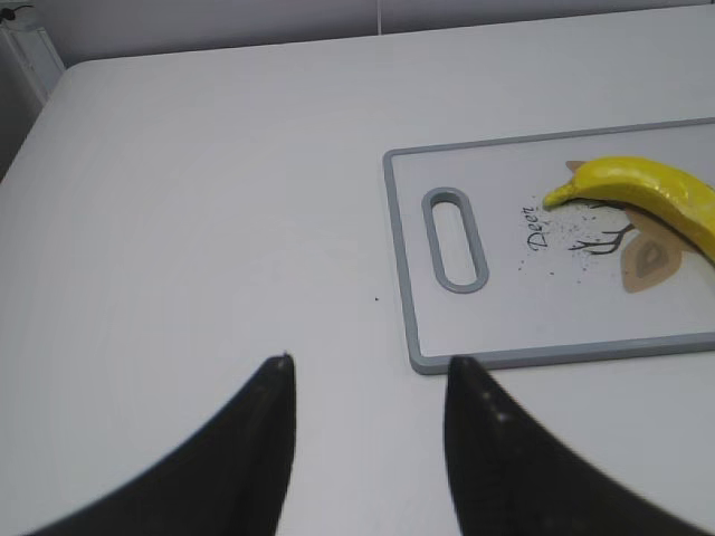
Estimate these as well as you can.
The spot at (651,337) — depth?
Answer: Depth: 14.6 in.
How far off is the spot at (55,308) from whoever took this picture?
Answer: Roughly 17.2 in.
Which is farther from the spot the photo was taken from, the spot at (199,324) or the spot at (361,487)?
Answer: The spot at (199,324) is the farther one.
